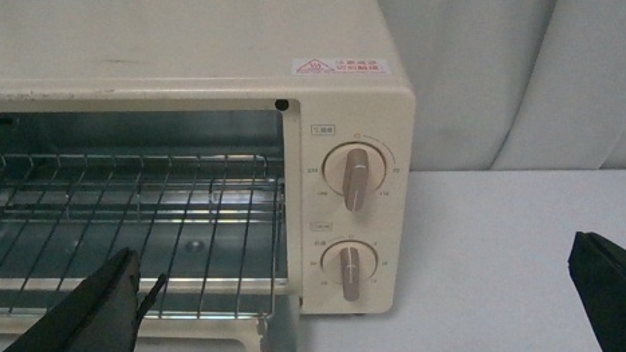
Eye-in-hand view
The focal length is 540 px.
The straight-line distance between the gripper tips and the oven is 415 millimeters.
